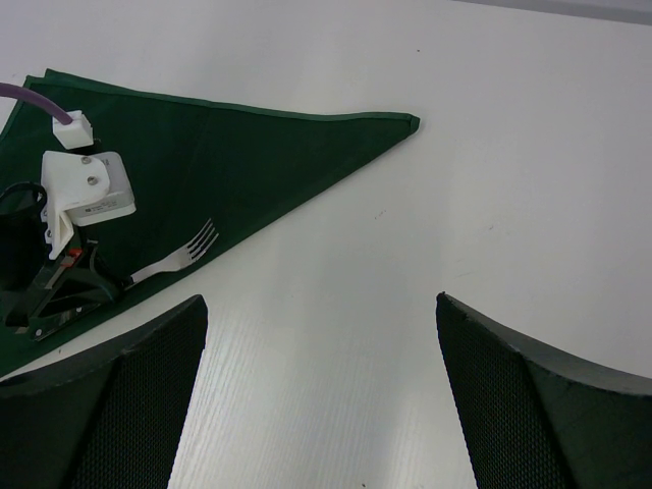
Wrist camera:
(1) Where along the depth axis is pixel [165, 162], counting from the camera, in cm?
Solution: Close to 42.9 cm.
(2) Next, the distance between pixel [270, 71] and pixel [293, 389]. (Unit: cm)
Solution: About 34.1 cm.
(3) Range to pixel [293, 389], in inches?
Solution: That's 13.8 in.
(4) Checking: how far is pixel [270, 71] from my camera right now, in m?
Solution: 0.450 m.
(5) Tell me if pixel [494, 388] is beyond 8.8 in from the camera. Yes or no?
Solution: No.
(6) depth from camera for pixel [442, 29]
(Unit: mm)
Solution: I'd estimate 443 mm.
